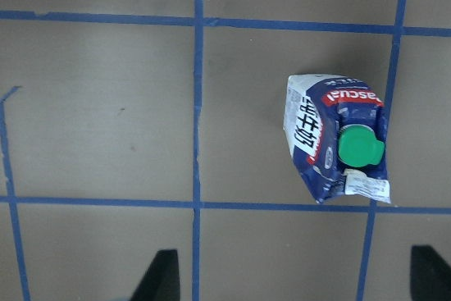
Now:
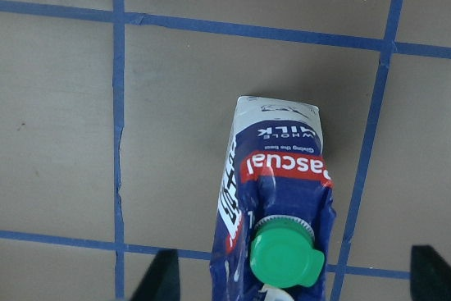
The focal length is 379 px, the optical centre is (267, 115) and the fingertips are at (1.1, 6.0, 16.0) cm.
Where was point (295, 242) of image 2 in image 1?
[365, 136]
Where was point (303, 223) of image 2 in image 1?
[368, 128]
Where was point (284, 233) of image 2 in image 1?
[358, 131]
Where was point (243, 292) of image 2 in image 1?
[336, 171]
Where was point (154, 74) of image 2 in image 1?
[225, 63]
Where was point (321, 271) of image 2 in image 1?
[383, 153]
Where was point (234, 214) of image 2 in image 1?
[312, 141]
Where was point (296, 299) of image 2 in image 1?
[367, 175]
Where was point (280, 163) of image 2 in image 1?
[348, 94]
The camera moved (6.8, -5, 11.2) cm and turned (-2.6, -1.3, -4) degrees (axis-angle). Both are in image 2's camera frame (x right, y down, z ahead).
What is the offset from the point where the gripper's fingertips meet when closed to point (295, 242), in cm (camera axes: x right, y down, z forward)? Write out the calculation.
In image 1: (365, 136)
Lens distortion: small
Corrected for the turn = (365, 136) rotated by (2.6, 1.3, 4) degrees = (373, 126)
Parallax in y = 126 - 242 = -116 px
Pixels from centre = 126 - 115 = 11 px
Depth = (focal length · move down - pixels from centre · move ahead) / parallax = (379 · (-5) - 11 · 11.2) / (-116) = (-1895 - 123.2) / (-116) = -2018.2 / (-116) = 17.4 cm
Right of the camera = (x - centre x) · depth / focal length = (295 - 267) · 17.4 / 379 = 1.3 cm
Down from the camera = (y - centre y) · depth / focal length = (242 - 115) · 17.4 / 379 = 5.8 cm
Offset = (right, down, depth) - fingertips = (1.3, 5.8, 17.4) - (1.1, 6.0, 16.0) = (0.2, -0.2, 1.4) cm
Is that point where the fingertips would close? maybe
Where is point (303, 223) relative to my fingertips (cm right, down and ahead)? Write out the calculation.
In image 1: (368, 128)
Lens distortion: small
Corrected for the turn = (368, 128) rotated by (2.6, 1.3, 4) degrees = (377, 118)
Parallax in y = 118 - 223 = -105 px
Pixels from centre = 118 - 115 = 3 px
Depth = (focal length · move down - pixels from centre · move ahead) / parallax = (379 · (-5) - 3 · 11.2) / (-105) = (-1895 - 33.6) / (-105) = -1928.6 / (-105) = 18.4 cm
Right of the camera = (x - centre x) · depth / focal length = (303 - 267) · 18.4 / 379 = 1.7 cm
Down from the camera = (y - centre y) · depth / focal length = (223 - 115) · 18.4 / 379 = 5.2 cm
Offset = (right, down, depth) - fingertips = (1.7, 5.2, 18.4) - (1.1, 6.0, 16.0) = (0.6, -0.8, 2.4) cm
Is that point where the fingertips would close? no
